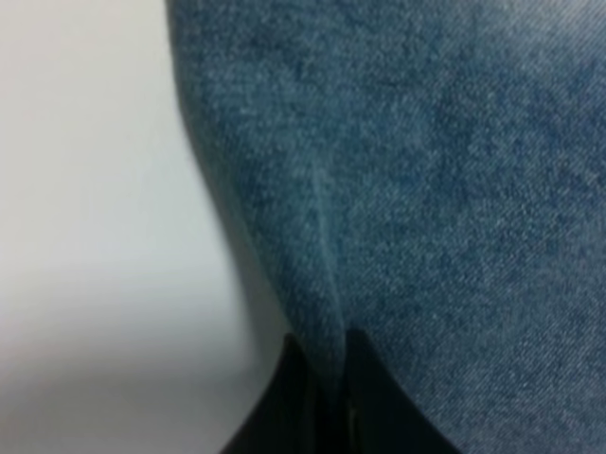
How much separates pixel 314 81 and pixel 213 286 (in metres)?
0.044

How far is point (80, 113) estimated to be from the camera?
9.9cm

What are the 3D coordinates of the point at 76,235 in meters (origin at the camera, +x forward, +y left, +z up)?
(0.105, 0.041, -0.001)

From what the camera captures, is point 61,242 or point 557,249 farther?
point 557,249

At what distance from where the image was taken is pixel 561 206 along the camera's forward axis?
4.88 inches

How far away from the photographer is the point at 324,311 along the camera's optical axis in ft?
0.357

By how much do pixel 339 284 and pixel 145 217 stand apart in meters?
0.041

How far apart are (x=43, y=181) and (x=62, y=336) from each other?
30 mm

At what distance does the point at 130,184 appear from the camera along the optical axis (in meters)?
0.104

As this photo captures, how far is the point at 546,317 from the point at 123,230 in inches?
3.76

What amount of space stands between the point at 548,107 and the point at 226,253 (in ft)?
0.232

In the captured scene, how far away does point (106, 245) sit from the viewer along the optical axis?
106mm

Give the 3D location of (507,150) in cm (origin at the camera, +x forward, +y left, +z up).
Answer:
(11.7, -4.1, 1.6)

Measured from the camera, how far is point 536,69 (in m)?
0.114

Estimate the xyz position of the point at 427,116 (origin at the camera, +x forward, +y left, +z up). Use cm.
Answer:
(11.2, -2.4, 2.2)

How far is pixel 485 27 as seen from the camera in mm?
109

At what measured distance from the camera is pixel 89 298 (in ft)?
0.356

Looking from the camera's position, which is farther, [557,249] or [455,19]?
[557,249]

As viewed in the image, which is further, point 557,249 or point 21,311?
point 557,249

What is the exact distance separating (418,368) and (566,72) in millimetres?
69

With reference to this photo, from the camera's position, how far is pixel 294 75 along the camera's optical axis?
0.342 feet
